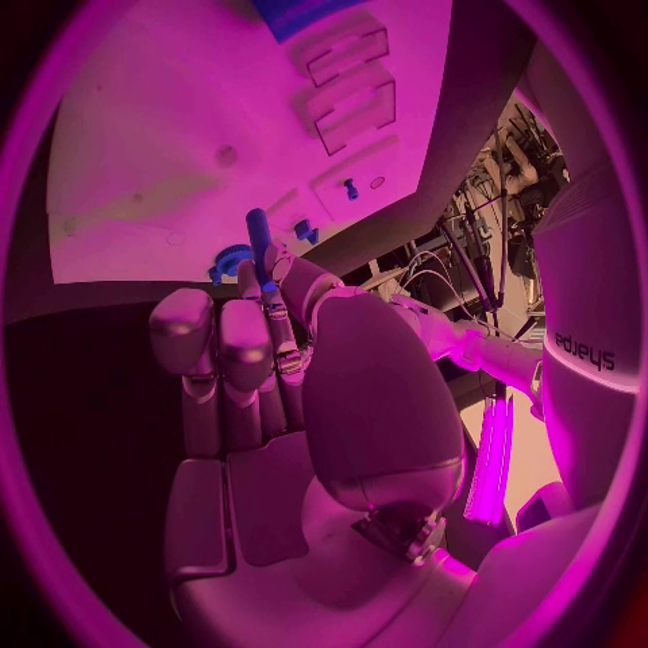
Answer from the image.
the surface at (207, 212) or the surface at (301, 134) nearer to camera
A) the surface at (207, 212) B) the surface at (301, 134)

B

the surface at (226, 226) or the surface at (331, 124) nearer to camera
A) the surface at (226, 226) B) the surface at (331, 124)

B

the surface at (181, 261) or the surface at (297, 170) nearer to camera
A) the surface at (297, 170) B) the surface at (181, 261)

A

